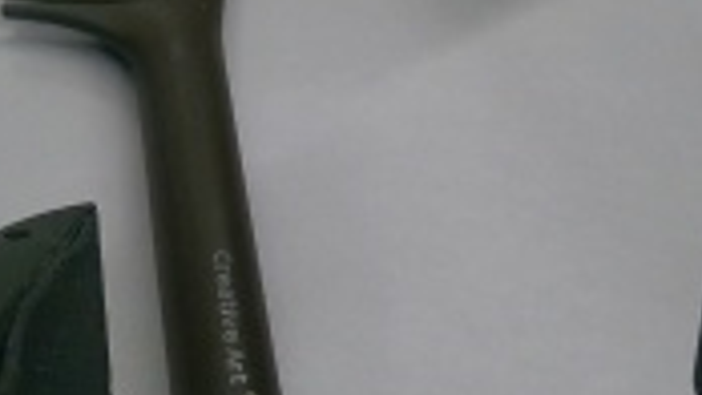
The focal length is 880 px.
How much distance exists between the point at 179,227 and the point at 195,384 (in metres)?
0.030

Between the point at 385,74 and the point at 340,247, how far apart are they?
50mm

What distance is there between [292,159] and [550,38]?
8.9cm

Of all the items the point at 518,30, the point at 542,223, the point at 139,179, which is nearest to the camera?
the point at 139,179

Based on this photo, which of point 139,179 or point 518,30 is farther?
point 518,30

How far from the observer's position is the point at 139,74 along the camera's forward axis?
17.9 centimetres

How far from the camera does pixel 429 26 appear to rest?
226 mm

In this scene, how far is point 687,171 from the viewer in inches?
9.22

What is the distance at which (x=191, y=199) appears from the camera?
0.160 meters

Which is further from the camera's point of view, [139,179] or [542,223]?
[542,223]

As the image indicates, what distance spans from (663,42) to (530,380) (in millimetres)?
121

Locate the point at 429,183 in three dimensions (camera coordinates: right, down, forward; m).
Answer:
(0.018, -0.003, 0.202)

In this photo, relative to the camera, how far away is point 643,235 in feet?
0.715

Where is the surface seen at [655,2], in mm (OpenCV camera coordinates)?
(89, -57, 265)

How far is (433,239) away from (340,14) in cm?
6.2

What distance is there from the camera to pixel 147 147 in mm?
170

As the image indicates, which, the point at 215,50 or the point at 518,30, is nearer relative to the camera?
the point at 215,50

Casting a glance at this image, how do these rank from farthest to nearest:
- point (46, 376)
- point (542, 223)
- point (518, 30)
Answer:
point (518, 30), point (542, 223), point (46, 376)

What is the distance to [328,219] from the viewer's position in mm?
187

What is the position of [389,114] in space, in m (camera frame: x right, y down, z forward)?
(0.009, -0.019, 0.207)

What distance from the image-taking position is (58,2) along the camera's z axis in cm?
18.4

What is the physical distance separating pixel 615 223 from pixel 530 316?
3.9cm

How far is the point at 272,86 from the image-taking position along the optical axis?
0.199 m
